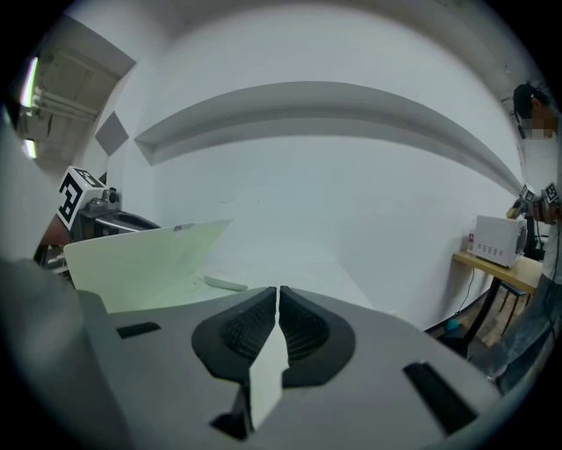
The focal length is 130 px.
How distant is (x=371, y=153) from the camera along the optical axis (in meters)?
0.497

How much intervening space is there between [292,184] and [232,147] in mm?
342

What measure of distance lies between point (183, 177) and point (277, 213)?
550 mm

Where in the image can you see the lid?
[141, 255]

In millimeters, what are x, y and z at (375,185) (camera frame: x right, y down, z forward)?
(416, -170, 512)

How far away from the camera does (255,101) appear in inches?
17.74

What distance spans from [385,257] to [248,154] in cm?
81.4

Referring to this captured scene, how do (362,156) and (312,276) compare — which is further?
(362,156)

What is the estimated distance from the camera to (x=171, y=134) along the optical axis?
1.850 feet

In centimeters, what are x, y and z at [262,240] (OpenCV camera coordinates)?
(-9.1, 7.9, 59.0)

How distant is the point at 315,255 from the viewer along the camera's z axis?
57.2 centimetres

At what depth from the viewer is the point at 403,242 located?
20.55 inches

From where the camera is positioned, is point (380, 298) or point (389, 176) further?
point (380, 298)

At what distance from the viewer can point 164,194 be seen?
62.5 cm

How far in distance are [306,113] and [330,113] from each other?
11.6 centimetres

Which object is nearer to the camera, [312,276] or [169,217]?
[312,276]

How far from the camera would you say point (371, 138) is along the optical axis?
48.8cm

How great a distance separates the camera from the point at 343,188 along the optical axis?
530 millimetres
